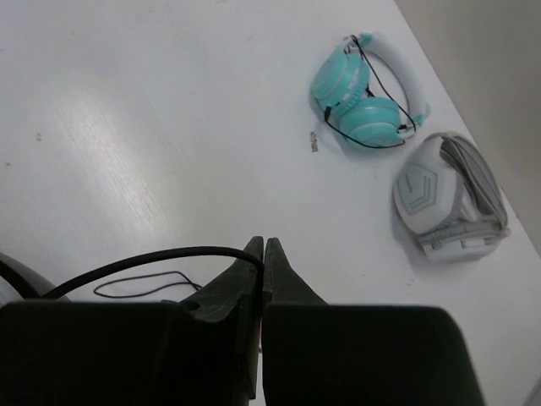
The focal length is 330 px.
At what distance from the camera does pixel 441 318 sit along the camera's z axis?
33 mm

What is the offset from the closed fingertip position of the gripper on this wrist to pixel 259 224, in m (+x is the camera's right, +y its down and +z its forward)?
(-0.017, 0.012, 0.282)

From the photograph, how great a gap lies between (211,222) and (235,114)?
0.484 ft

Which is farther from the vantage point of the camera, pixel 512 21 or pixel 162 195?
pixel 512 21

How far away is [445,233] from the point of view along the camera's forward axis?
0.443m

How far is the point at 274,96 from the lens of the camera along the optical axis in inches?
18.54

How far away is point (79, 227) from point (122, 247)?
4.8cm

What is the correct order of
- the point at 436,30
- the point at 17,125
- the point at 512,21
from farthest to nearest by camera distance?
the point at 436,30 > the point at 512,21 > the point at 17,125

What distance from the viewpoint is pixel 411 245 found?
517 mm

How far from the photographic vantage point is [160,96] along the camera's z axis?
0.410m

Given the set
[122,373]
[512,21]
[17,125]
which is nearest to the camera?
[122,373]

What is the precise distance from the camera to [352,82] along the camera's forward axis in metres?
0.435

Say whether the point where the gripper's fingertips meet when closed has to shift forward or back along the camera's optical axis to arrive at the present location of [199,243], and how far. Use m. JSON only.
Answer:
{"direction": "forward", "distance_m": 0.249}

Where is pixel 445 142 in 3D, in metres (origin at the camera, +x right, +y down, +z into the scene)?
(0.257, -0.089, 0.505)

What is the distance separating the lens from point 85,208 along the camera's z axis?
360mm

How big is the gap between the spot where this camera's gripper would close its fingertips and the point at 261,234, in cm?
28.2

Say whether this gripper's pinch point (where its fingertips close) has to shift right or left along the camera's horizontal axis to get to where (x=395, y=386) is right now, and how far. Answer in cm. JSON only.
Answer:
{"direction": "right", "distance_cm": 1.6}

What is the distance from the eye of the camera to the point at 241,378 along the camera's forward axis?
6.6 centimetres

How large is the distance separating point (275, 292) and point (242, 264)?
0.026m

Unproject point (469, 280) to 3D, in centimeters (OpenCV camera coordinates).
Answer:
(32.1, 13.3, 55.0)

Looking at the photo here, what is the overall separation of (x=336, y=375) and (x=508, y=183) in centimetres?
71.2

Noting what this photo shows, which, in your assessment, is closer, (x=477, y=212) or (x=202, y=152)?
(x=202, y=152)

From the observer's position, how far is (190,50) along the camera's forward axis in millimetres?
435

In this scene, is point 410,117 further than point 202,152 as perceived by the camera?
Yes

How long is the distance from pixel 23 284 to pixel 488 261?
0.669 m

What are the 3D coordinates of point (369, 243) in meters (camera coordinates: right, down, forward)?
(0.135, 0.063, 0.489)

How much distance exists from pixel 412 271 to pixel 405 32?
42.0 cm
